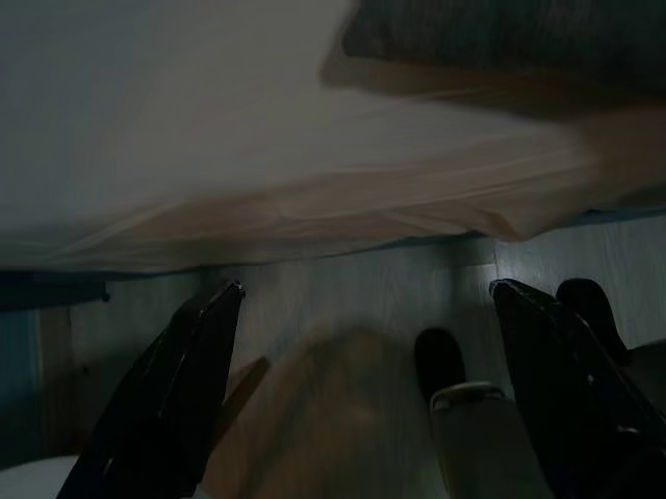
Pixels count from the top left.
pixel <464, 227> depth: 36cm
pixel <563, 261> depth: 72cm
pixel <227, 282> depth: 11cm
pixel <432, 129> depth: 23cm
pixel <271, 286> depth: 80cm
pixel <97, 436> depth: 6cm
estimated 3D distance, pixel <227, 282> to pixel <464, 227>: 29cm
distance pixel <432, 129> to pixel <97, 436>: 21cm
